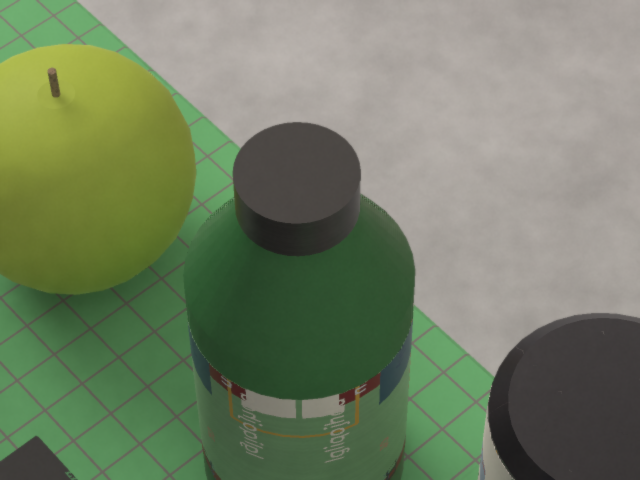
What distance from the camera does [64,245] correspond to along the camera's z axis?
53.5cm

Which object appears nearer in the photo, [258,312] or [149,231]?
[258,312]

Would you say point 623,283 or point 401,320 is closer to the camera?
point 401,320

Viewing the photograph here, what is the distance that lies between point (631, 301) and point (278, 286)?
91.2 cm

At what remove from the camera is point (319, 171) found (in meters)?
0.437

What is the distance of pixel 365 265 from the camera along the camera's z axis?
0.451 meters

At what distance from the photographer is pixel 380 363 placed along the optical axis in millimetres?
466

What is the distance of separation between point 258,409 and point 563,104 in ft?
3.258

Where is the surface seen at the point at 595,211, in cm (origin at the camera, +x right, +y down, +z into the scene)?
(20.2, -2.1, 137.3)

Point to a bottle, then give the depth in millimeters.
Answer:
(300,317), 448 millimeters

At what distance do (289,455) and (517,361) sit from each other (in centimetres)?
9.9

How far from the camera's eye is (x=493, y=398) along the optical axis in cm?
40.5

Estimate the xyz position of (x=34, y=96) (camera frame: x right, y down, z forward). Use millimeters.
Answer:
(-82, -41, 536)

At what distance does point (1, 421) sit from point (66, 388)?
0.022 meters

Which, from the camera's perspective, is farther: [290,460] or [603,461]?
[290,460]

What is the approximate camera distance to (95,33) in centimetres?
64.3

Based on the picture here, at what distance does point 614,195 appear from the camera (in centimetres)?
138.2

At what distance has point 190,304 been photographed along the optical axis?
1.522ft
